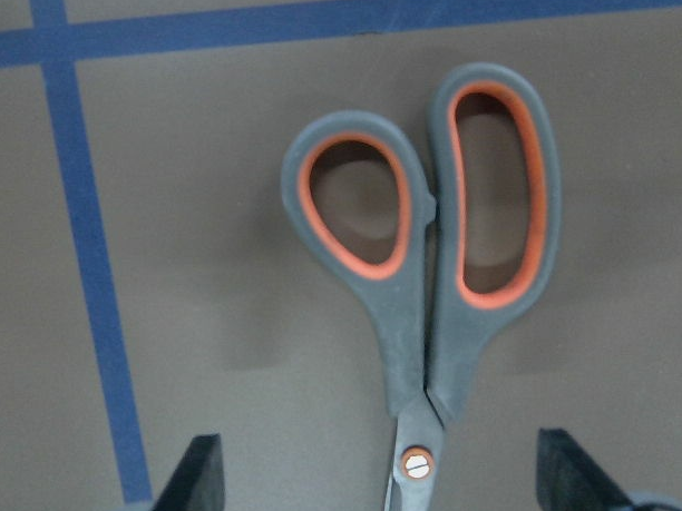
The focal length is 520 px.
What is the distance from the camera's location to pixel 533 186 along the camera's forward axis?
15.3 centimetres

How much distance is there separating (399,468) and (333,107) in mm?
114

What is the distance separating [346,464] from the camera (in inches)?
6.80

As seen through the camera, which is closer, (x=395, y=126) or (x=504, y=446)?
(x=395, y=126)

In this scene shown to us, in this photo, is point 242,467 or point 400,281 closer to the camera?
point 400,281

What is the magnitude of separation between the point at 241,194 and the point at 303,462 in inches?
3.59

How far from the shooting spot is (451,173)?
0.478 feet

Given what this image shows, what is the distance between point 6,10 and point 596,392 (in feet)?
0.698

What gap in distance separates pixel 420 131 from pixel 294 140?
37mm

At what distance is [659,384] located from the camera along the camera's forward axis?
16.6 centimetres

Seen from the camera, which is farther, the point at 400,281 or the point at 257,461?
the point at 257,461

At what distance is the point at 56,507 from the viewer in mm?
177

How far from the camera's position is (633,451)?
0.170 metres

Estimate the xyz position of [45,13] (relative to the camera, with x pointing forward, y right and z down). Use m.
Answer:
(0.147, -0.084, -0.069)

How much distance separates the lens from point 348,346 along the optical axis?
0.165 m

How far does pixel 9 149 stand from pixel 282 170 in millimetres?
83

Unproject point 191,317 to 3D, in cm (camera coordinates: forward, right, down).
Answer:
(16.4, -4.8, 2.0)

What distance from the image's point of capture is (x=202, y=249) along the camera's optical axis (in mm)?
159

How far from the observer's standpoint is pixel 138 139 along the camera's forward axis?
15.3cm

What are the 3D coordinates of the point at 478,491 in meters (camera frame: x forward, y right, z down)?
(0.174, 0.046, 0.079)

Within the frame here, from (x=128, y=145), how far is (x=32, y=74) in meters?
0.034
